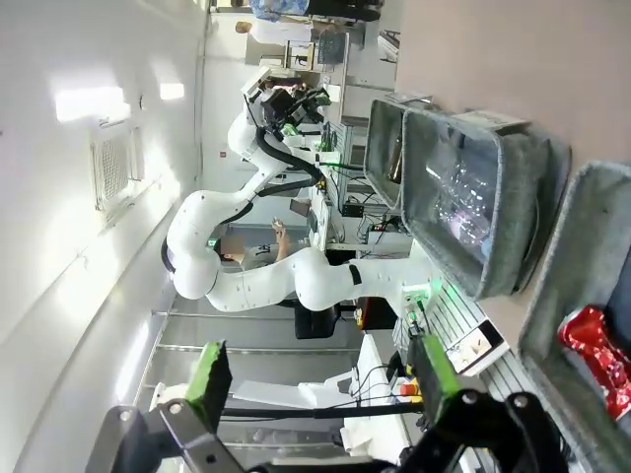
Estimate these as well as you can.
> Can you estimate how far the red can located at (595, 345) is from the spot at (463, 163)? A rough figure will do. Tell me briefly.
Approximately 409 mm.
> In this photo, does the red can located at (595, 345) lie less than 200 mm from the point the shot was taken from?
nope
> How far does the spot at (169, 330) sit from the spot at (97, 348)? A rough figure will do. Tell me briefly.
Roughly 1411 mm in a straight line.
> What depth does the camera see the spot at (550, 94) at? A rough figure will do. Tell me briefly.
Estimated at 360 mm.
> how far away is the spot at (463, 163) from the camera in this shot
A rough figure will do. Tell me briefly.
Approximately 583 mm.
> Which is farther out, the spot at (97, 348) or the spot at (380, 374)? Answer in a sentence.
The spot at (97, 348) is further away.
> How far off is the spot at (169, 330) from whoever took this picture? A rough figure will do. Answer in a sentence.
It's roughly 3856 mm from the lens.
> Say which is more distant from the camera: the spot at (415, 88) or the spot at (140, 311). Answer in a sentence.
It's the spot at (140, 311).
